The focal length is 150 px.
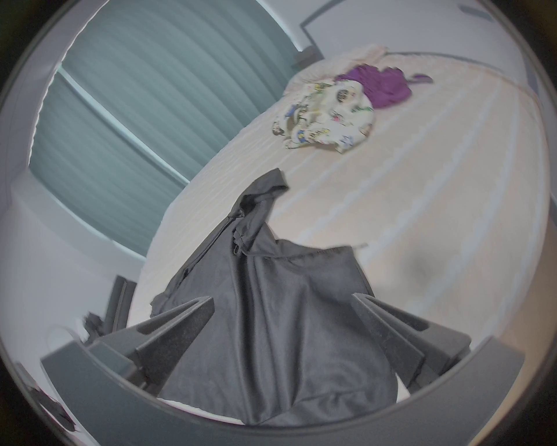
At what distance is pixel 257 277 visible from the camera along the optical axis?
0.717ft

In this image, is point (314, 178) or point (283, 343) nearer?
point (283, 343)

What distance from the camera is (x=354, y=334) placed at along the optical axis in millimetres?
112

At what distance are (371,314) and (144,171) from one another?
1983 millimetres

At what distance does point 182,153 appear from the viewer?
129.4cm

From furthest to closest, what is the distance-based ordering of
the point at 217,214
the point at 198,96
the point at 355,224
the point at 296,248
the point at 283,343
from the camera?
the point at 198,96, the point at 217,214, the point at 296,248, the point at 355,224, the point at 283,343

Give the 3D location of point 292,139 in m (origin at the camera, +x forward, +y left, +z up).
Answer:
(0.346, -0.037, 0.209)

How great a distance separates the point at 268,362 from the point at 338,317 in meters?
0.099

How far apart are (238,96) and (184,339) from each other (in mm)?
1672

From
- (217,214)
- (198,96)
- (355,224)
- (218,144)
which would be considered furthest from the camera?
(218,144)

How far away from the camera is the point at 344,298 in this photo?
0.451 ft

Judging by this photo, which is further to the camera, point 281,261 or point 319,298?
point 281,261

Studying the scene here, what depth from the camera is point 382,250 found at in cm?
14.4

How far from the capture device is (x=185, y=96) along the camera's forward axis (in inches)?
38.05

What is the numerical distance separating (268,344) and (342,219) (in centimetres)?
18.5

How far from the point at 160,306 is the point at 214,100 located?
62.41 inches

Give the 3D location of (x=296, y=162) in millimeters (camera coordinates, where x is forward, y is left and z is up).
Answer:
(334, -42, 140)

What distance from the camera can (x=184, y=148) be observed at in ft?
4.170

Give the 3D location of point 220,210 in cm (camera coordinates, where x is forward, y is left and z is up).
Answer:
(43.9, 17.5, 3.8)

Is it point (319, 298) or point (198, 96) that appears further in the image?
point (198, 96)

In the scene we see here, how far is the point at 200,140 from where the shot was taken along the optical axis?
1.276 meters

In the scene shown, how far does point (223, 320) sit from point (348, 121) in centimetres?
42.8

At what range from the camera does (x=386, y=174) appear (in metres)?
0.184
